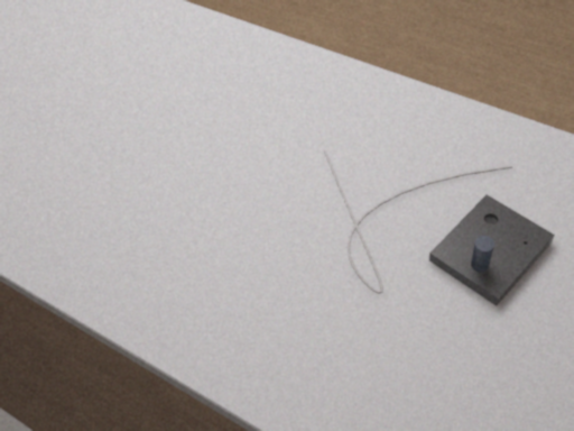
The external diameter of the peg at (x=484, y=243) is 0.02 metres.
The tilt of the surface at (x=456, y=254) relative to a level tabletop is 0 deg.
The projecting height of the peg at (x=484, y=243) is 0.05 metres.
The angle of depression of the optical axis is 53 deg.
